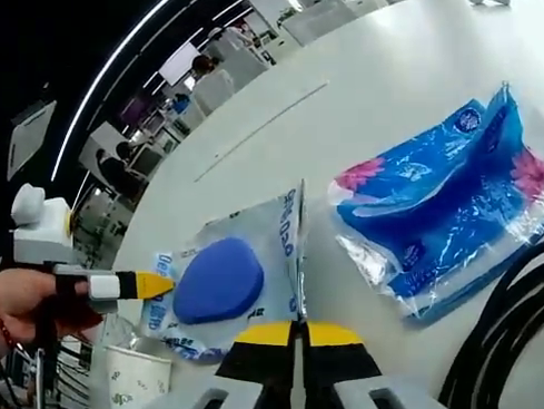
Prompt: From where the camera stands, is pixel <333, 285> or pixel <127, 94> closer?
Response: pixel <333, 285>

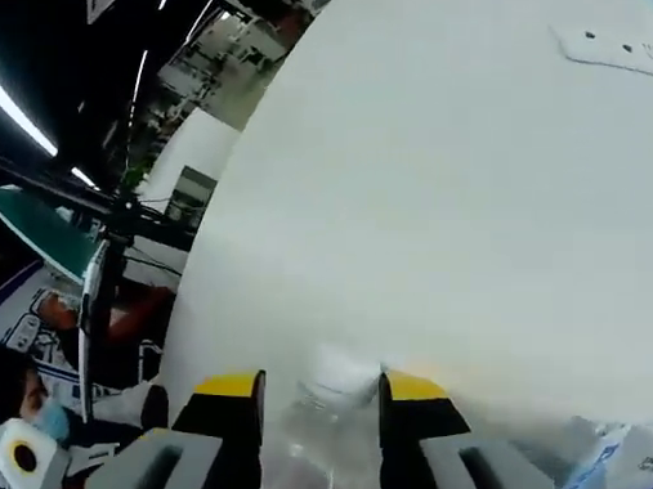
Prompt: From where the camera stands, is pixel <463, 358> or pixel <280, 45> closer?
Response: pixel <463, 358>

